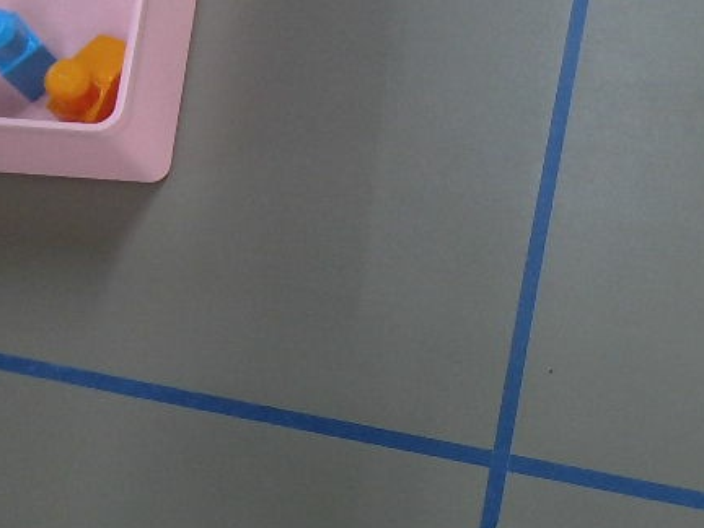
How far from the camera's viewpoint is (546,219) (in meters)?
0.462

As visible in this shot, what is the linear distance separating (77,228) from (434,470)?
0.869 ft

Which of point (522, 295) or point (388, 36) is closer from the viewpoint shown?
point (522, 295)

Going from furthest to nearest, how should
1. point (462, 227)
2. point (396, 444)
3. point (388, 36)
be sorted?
point (388, 36), point (462, 227), point (396, 444)

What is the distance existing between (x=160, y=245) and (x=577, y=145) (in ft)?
0.883

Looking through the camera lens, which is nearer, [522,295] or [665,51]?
[522,295]

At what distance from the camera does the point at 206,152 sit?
1.611 ft

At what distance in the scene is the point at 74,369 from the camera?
0.463 metres

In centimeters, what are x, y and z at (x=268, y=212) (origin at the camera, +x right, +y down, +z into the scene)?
(-5.2, -3.2, 47.8)

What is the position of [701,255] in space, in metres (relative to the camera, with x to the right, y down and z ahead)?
(0.214, -0.006, 0.448)

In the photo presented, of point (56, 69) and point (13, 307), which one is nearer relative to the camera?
point (56, 69)

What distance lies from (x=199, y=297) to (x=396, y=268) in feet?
0.398

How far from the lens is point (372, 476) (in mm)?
432

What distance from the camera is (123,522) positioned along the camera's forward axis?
17.24 inches

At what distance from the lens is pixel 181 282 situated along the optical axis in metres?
0.471

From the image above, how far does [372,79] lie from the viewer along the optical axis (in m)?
0.495

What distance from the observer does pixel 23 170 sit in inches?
18.71

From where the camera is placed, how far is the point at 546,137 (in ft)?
1.559

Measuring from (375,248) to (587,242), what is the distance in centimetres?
13.1

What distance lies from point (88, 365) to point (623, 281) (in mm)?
326

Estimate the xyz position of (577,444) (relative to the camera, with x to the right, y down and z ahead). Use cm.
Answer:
(13.1, 10.5, 42.7)

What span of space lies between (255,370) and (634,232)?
24.7 centimetres

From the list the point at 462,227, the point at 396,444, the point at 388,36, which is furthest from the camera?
the point at 388,36
